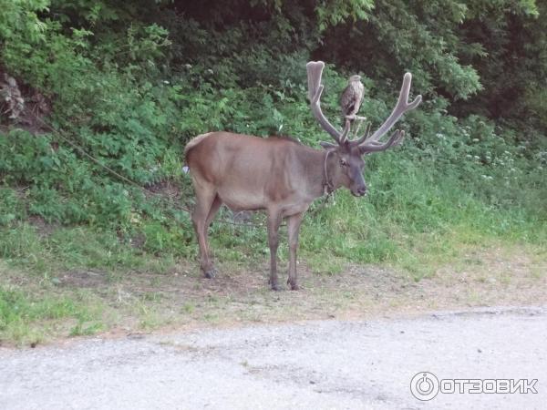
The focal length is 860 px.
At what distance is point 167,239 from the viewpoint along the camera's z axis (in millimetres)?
10586

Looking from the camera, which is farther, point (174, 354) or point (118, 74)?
point (118, 74)

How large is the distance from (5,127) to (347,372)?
6.89 metres

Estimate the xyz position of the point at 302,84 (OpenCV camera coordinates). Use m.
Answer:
(0.49, -2.07, 14.70)

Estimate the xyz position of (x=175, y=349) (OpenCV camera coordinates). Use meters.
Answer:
(-0.77, 1.13, 6.73)

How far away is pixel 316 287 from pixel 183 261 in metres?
1.73

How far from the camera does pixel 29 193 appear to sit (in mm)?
10516

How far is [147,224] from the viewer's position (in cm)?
1086

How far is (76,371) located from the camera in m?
6.03

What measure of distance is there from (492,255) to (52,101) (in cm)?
648

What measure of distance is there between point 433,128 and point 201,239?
7259 mm

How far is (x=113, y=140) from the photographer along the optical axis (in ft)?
38.6

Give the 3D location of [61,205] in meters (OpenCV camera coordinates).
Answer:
(-2.58, 0.01, 10.44)

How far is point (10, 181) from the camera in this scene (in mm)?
10633

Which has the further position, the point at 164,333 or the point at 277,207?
the point at 277,207

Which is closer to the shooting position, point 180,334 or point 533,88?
point 180,334

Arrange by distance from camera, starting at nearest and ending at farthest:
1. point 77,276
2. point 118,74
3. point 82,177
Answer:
1. point 77,276
2. point 82,177
3. point 118,74

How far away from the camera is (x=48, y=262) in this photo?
929cm

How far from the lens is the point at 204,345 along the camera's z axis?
6.89m

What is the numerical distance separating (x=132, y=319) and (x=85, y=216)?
3.01 meters

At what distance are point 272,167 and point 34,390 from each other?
4.79 meters

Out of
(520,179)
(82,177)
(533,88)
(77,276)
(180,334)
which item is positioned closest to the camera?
(180,334)

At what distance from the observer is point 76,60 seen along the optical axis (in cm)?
1202
